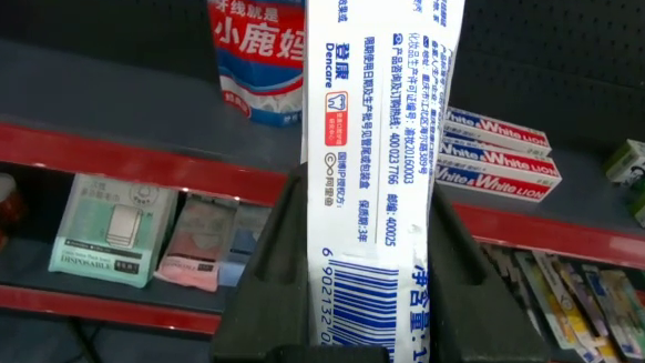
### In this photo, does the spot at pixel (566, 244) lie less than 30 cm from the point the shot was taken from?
No.

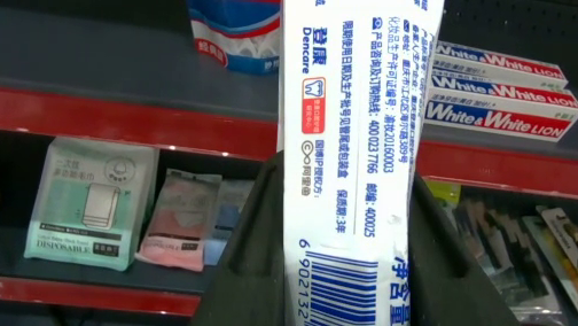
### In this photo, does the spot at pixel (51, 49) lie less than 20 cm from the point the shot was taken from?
No.

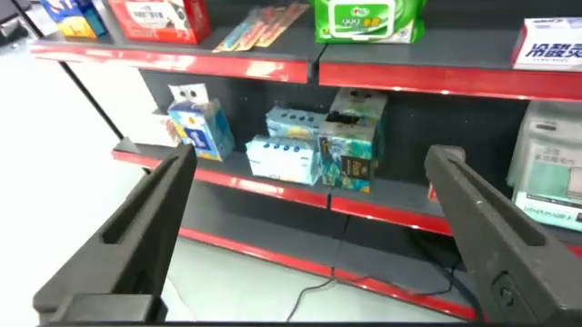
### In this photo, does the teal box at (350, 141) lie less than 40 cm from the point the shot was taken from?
No.

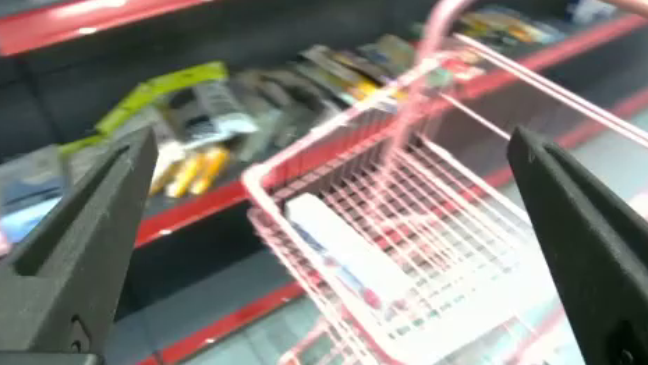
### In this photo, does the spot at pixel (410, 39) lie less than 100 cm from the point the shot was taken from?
No.

